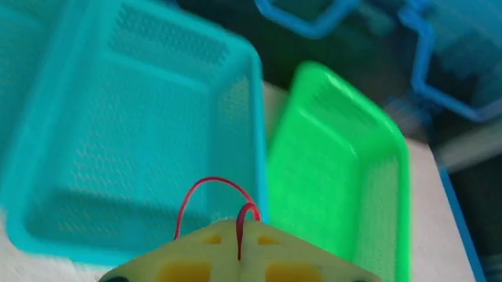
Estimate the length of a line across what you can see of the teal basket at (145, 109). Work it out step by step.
Physical span: about 27.4 cm
Opposite edges: (27, 107), (264, 167)
Span in the image = sqrt((264 - 27)^2 + (167 - 107)^2) = 244 px
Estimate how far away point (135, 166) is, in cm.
48.0
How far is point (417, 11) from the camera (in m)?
0.565
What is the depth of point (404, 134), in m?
0.855
